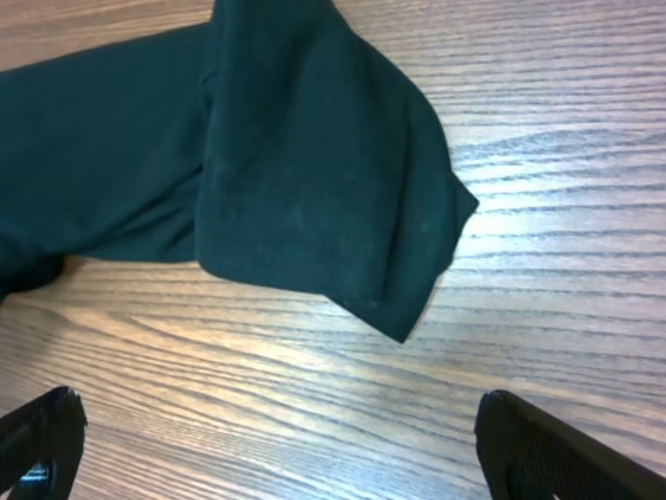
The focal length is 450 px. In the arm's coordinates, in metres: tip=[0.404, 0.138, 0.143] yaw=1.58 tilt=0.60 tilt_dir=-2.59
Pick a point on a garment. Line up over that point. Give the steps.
Garment: at (225, 143)
Going straight down, the gripper lands at: (376, 336)
Offset right in the image ≈ -0.070 m
Offset up in the image ≈ 0.100 m
Image right, in the arm's axes = (cos(yaw), sin(yaw)) = (cos(1.58), sin(1.58)) = (-0.009, 1.000)
Image up, in the arm's axes = (-sin(yaw), cos(yaw)) = (-1.000, -0.009)
Move = offset right * image right + offset up * image up = -0.070 * (-0.009, 1.000) + 0.100 * (-1.000, -0.009) = (-0.099, -0.071) m
Target = tip + move = (0.404, 0.138) + (-0.099, -0.071) = (0.305, 0.067) m
Length of the move = sqrt((-0.099)^2 + (-0.071)^2) = 0.122 m
Lined up before moving (within 0.02 m)? 0.122 >= 0.02, so no
